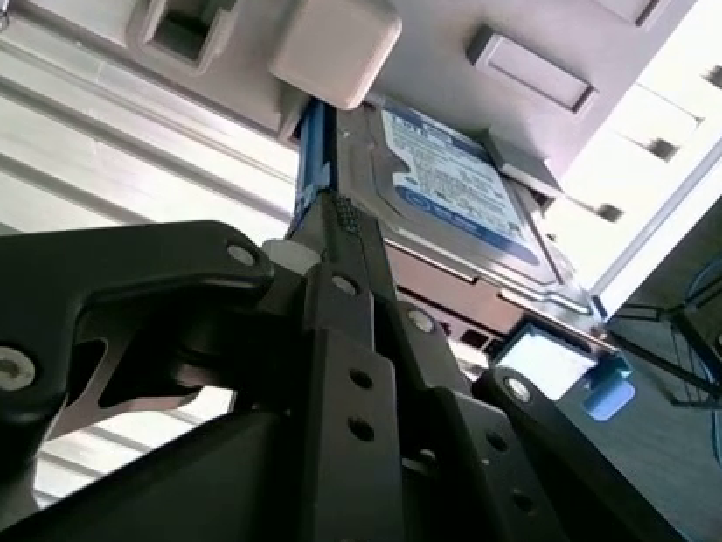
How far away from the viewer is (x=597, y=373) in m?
0.226

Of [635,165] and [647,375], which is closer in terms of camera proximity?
[635,165]

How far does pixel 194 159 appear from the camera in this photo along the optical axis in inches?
13.69

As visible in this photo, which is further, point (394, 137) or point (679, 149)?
point (679, 149)

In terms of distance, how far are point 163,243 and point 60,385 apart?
0.037 metres

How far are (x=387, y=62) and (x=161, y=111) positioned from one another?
0.112m

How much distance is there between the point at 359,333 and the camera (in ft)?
0.358

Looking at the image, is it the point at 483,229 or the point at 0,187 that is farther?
the point at 0,187

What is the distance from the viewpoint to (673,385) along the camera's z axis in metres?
1.516

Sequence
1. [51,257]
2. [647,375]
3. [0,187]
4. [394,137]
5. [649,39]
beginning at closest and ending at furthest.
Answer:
[51,257] < [394,137] < [649,39] < [0,187] < [647,375]

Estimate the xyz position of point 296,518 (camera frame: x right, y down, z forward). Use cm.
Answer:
(-0.6, 2.5, 6.8)

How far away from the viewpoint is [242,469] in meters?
0.078

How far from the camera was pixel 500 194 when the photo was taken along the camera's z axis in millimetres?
288

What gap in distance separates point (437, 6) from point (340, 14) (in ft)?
0.485

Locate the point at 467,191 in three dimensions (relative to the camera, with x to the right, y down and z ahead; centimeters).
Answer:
(4.0, -3.0, 26.9)

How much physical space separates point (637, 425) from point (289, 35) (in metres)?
1.580

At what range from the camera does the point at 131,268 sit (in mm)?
95

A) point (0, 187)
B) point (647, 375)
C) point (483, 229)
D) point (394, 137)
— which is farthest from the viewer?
point (647, 375)

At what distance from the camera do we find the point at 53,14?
1.005 feet

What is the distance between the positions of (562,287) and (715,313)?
4.303ft

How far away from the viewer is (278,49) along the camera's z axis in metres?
0.182

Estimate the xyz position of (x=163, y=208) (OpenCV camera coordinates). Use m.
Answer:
(-0.105, -0.033, 0.360)

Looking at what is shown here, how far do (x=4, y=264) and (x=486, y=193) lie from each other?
0.723 feet
